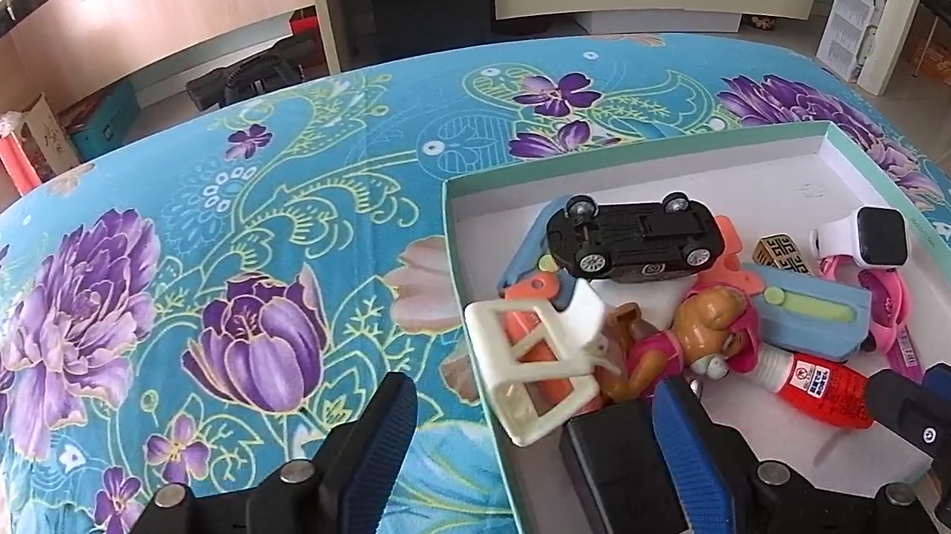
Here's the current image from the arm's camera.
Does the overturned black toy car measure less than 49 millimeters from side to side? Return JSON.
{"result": true}
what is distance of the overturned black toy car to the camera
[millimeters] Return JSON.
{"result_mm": 187}
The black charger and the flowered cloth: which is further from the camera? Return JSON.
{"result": "flowered cloth"}
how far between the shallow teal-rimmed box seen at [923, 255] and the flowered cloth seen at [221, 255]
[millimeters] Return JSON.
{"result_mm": 458}
